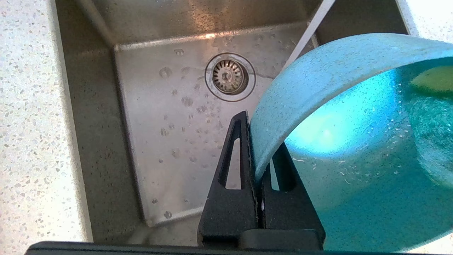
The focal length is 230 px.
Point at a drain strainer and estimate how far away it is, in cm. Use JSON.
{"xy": [230, 72], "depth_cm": 53.6}
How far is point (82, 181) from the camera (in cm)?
25.4
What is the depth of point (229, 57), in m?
0.542
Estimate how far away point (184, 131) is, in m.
0.493
